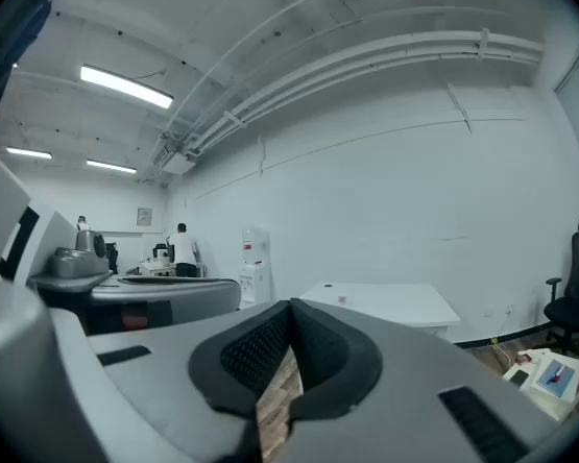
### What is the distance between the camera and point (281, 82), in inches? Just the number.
48.0

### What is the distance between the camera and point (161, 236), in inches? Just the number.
166.0

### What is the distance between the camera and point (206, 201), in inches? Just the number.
112.5

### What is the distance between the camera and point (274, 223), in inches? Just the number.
76.3

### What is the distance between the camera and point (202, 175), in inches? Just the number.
117.7

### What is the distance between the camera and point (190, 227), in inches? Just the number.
127.7

